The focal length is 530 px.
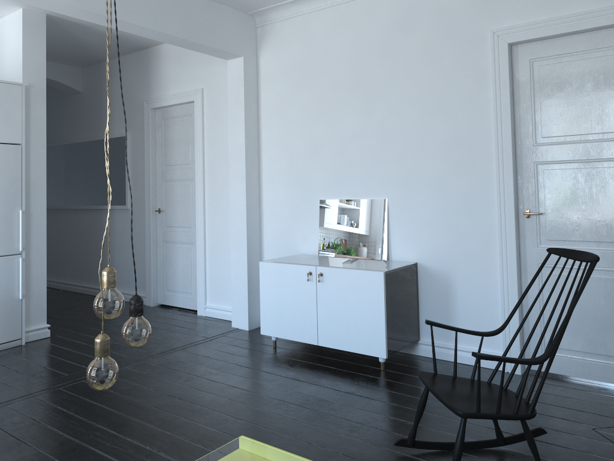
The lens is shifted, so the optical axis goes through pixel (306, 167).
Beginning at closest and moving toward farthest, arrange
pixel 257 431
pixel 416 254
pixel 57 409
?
pixel 257 431
pixel 57 409
pixel 416 254

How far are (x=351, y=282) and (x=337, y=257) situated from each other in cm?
236

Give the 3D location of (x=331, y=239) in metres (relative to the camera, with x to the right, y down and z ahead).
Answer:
(0.22, 0.64, 4.69)

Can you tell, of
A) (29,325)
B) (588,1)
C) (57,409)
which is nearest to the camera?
(57,409)

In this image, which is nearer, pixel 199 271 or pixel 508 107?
pixel 508 107

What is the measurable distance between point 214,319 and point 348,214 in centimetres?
201

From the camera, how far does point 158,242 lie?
6.31 m

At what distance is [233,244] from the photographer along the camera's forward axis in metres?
5.20

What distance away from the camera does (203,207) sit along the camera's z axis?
5.73m

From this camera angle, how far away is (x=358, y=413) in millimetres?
3137

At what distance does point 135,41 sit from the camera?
241 inches

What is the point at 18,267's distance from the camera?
475cm

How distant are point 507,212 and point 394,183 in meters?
0.94

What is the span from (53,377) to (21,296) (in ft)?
3.79

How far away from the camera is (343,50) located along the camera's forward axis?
4.69m

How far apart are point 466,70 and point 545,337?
6.57ft

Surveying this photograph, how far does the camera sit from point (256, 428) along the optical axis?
2.96 m

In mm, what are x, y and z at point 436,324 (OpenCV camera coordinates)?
(667, 806, 2713)

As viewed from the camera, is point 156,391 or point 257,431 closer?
point 257,431

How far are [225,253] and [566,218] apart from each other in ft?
10.8

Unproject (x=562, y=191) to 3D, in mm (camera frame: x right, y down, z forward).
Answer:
(1763, 163, 3639)

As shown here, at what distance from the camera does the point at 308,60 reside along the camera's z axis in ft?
16.2

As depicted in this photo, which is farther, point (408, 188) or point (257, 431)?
point (408, 188)
